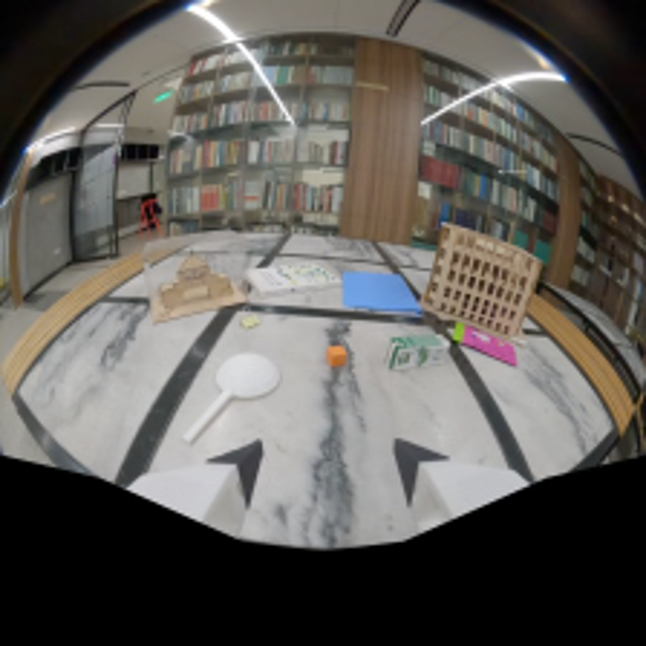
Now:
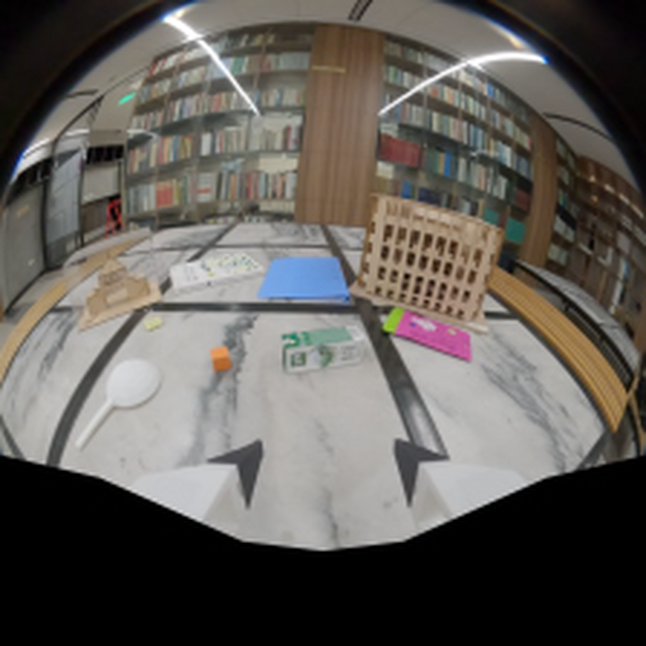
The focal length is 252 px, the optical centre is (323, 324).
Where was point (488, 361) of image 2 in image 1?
[528, 367]
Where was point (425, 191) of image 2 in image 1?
[461, 212]
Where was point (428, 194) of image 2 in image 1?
[464, 215]
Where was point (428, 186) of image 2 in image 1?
[464, 207]
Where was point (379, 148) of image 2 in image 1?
[420, 168]
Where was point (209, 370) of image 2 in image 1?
[324, 366]
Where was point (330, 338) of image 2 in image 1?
[427, 343]
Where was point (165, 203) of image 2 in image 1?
[211, 206]
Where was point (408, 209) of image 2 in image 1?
[472, 240]
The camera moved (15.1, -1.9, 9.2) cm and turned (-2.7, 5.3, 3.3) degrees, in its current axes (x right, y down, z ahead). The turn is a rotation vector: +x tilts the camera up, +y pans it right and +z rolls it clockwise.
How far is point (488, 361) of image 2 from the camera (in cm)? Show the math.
Same point in image 1: (528, 367)
Lens distortion: too large to triangulate
Depth by eye: about 45.5 cm
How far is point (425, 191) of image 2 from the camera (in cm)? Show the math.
Same point in image 1: (461, 212)
Lens distortion: too large to triangulate
Depth by eye: about 207.5 cm
